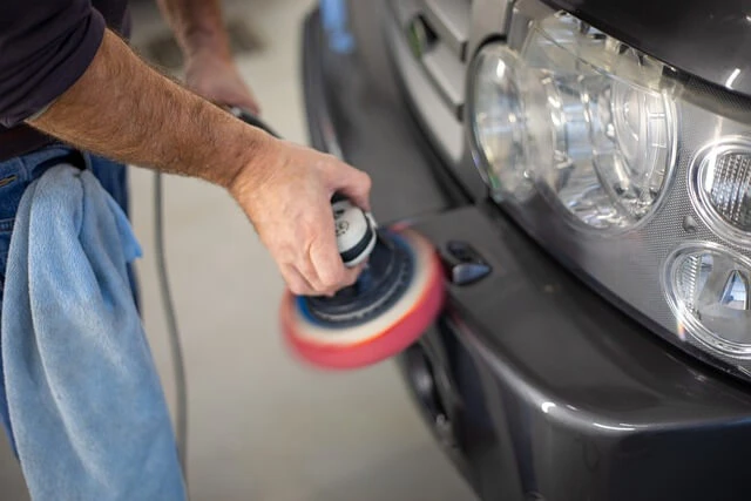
> Confirm or deny: the red polishing pad at (377, 327) is wider than 7 centimeters. Yes or no?
yes
> How far back from the lens is the red polishing pad at (377, 327)? A rough figure will do. Reply in plain English.
From the viewpoint of this photo, the red polishing pad at (377, 327) is 118 centimeters away.
